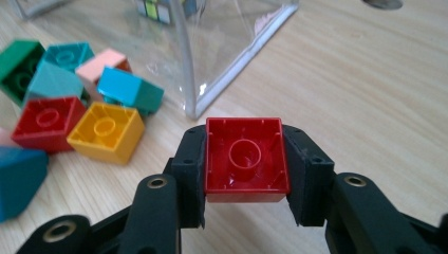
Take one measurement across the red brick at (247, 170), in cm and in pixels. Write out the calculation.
True size ~ 3.4 cm
Endpoints: (247, 118), (247, 201)
Size in the image = 201 - 118 = 83 px
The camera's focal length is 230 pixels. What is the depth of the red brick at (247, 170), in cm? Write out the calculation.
Depth = focal length * true size / size in the image = 230 * 3.4 / 83 = 9.4 cm
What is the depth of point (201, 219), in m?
0.077
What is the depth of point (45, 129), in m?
0.147
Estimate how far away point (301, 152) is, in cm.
7.7
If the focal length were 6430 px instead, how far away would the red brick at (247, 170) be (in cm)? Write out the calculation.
Depth = focal length * true size / size in the image = 6430 * 3.4 / 83 = 263.4 cm
